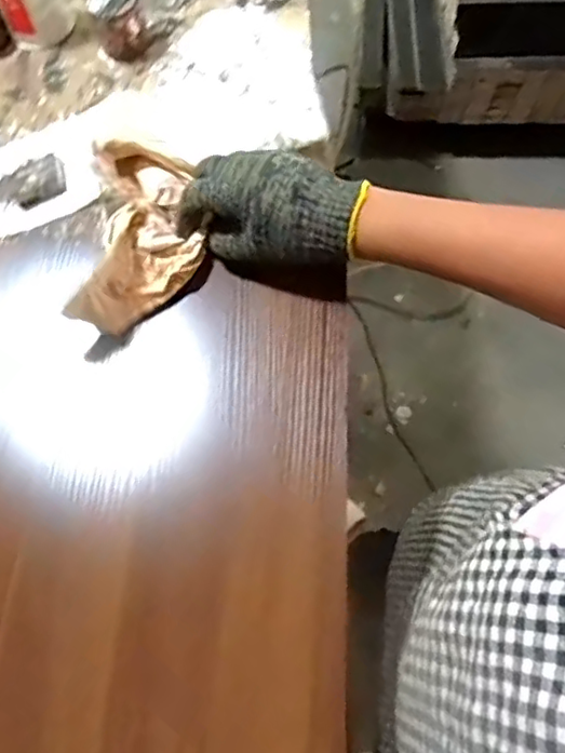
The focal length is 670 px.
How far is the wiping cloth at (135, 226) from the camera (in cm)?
54.9
